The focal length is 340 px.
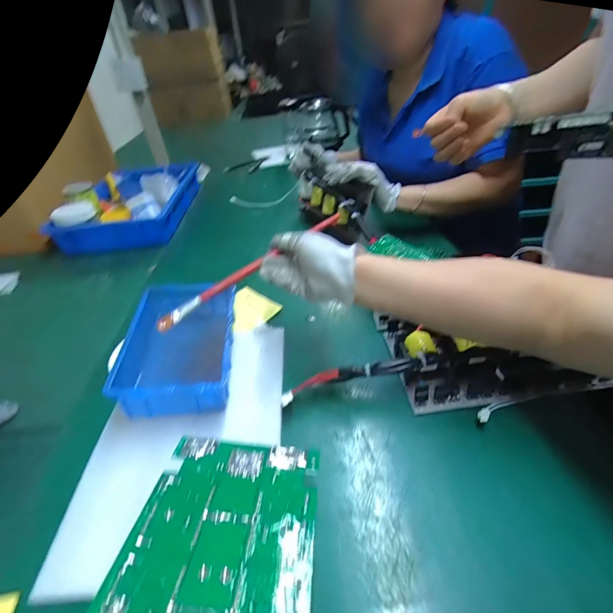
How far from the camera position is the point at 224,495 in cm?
28.2

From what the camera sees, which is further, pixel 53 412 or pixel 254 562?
pixel 53 412

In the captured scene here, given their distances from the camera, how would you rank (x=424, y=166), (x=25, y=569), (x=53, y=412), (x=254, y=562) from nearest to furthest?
1. (x=254, y=562)
2. (x=25, y=569)
3. (x=53, y=412)
4. (x=424, y=166)

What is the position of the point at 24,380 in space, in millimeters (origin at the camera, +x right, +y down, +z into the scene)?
(-414, 109, 495)

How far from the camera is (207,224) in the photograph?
0.90 m

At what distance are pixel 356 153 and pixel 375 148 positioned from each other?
0.675ft

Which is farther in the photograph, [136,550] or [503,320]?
[503,320]

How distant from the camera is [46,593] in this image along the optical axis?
294mm

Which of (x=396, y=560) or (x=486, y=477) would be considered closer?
(x=396, y=560)

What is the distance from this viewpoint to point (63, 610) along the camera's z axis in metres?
0.29

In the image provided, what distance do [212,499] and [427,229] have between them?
0.64m

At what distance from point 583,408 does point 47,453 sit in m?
0.64

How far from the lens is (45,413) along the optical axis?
45.1cm

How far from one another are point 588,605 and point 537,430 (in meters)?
0.16

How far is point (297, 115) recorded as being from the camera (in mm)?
1235

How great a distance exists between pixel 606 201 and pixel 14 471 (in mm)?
717

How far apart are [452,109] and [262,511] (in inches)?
19.89

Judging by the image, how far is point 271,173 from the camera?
1.25 meters

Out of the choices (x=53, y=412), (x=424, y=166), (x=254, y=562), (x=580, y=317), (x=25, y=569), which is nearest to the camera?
(x=254, y=562)

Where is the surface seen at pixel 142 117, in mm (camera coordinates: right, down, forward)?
(-595, -686, 1223)

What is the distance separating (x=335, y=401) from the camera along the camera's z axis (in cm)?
43.2

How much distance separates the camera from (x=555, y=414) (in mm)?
395

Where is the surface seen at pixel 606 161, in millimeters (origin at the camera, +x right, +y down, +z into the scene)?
(269, -130, 302)
